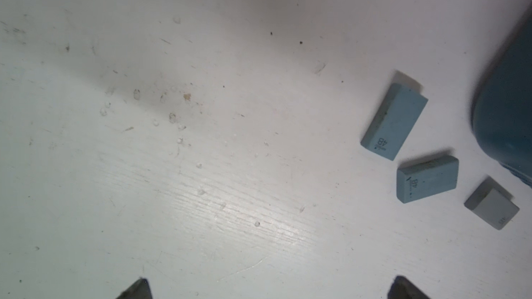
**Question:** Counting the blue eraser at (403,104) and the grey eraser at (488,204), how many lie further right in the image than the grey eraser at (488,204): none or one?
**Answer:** None.

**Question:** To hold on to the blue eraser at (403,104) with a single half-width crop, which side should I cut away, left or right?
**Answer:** Left.

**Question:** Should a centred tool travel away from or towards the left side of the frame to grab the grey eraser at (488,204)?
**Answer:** Away from.

